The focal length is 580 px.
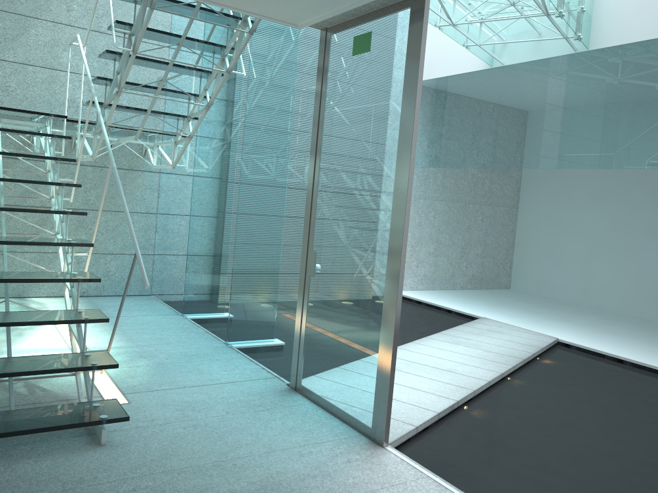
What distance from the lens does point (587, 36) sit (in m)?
5.12

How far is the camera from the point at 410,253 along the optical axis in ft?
24.8

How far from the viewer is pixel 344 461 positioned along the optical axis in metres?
2.49

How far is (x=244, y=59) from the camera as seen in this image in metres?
4.08

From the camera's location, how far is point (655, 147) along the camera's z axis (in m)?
4.71

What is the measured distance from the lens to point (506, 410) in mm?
3487

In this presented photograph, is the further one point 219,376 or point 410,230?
point 410,230

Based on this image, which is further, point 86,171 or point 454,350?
point 86,171

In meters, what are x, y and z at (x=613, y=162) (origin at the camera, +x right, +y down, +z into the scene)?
(2.46, -0.73, 5.01)

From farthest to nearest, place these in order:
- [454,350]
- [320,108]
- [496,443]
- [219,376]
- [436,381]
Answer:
1. [454,350]
2. [436,381]
3. [219,376]
4. [320,108]
5. [496,443]

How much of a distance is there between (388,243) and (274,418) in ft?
3.42

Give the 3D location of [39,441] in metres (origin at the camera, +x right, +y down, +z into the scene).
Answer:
(-1.19, 0.80, 2.42)

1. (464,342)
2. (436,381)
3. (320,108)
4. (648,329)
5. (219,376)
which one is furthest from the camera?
(648,329)

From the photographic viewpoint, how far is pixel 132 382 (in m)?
3.23

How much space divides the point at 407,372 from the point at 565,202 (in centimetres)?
511

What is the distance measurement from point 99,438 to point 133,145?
3.60 metres

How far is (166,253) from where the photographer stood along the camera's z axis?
211 inches

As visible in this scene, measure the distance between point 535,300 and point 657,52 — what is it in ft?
12.6

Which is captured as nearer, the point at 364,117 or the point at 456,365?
the point at 364,117

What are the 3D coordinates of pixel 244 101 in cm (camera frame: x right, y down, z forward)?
(-59, -102, 405)

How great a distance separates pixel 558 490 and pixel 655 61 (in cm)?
377

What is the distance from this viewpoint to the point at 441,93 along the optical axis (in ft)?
22.2

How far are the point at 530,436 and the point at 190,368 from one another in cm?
197
